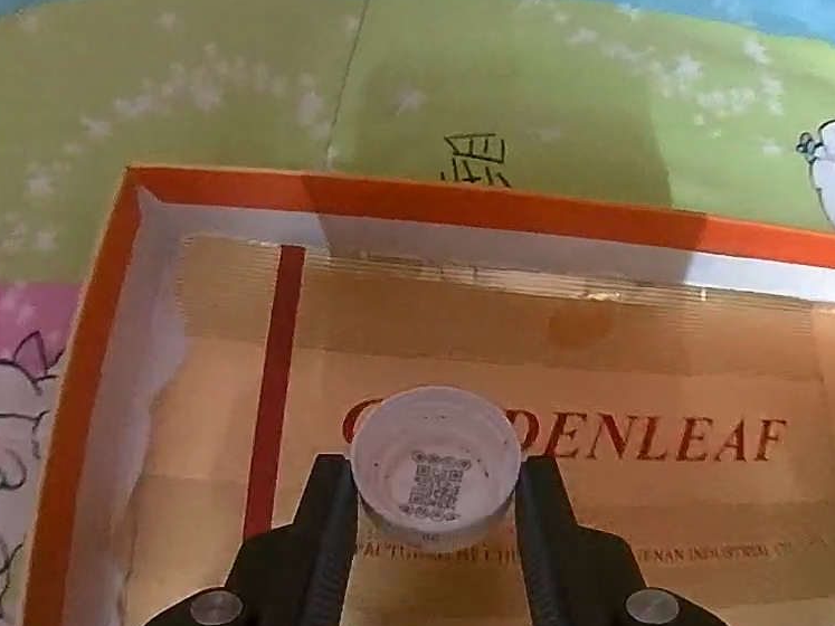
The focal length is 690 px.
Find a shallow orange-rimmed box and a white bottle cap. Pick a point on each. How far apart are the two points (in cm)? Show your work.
Shallow orange-rimmed box: at (300, 215), depth ≈ 16.3 cm
White bottle cap: at (437, 457), depth ≈ 12.6 cm
Gap in the image plane ≈ 6.0 cm
Depth gap = 16.3 - 12.6 = 3.7 cm
Distance = √(gap in the image plane² + depth gap²) = √(6.0² + 3.7²) = 7.0 cm
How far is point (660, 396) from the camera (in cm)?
16.9
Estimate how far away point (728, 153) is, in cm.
21.4
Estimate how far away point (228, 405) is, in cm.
15.7
